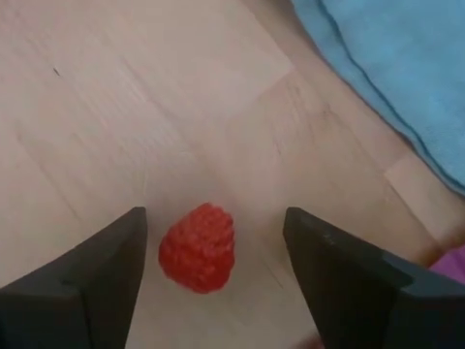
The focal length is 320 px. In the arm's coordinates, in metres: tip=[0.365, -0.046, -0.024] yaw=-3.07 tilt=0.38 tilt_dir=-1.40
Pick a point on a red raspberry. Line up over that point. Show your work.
Red raspberry: at (198, 246)
Going straight down, the gripper lands at: (222, 224)
Error right in the picture ~ -0.008 m
Error up in the picture ~ -0.002 m
Picture right, in the arm's axes = (cos(yaw), sin(yaw)) = (cos(-3.07), sin(-3.07)) = (-0.997, -0.072)
Picture up, in the arm's axes = (-sin(yaw), cos(yaw)) = (0.072, -0.997)
Move = error right * picture right + error up * picture up = -0.008 * (-0.997, -0.072) + (-0.002) * (0.072, -0.997) = (0.008, 0.003) m
Target = tip + move = (0.365, -0.046) + (0.008, 0.003) = (0.373, -0.043) m
Distance to move = sqrt(0.008**2 + 0.003**2) = 0.009 m
Lined up to begin with (within 0.02 m)? 0.009 < 0.02, so yes
